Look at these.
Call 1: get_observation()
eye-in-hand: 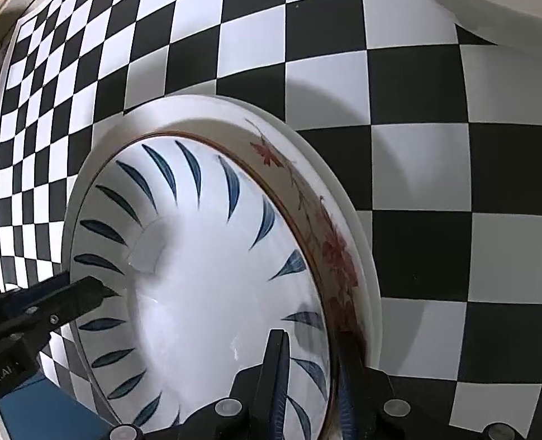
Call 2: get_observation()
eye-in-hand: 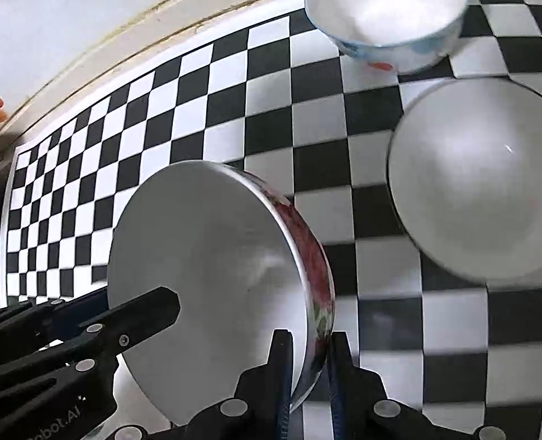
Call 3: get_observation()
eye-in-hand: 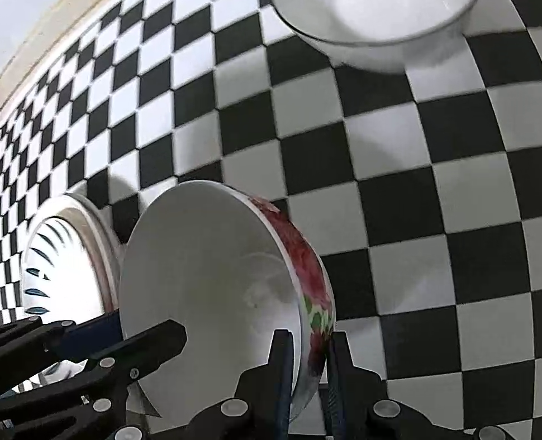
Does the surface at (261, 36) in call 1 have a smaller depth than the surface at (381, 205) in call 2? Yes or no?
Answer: yes
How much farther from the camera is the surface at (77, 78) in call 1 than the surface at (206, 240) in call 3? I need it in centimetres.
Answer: 8.0 cm
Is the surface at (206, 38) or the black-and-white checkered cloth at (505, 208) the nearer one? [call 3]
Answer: the black-and-white checkered cloth at (505, 208)
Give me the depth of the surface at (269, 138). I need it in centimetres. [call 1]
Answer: 11.8 cm
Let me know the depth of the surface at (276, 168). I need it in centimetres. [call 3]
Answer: 19.6 cm
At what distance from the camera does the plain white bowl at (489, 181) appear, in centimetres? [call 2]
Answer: 16.5 cm
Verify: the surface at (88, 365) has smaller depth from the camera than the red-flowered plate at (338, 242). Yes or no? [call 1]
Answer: no
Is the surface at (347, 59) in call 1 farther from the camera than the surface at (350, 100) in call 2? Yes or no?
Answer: no
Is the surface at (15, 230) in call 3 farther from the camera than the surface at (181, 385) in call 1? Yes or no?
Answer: yes
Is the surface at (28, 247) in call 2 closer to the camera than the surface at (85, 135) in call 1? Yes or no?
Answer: no
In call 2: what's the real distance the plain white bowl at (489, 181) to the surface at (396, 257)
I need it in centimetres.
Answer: 7.2 cm
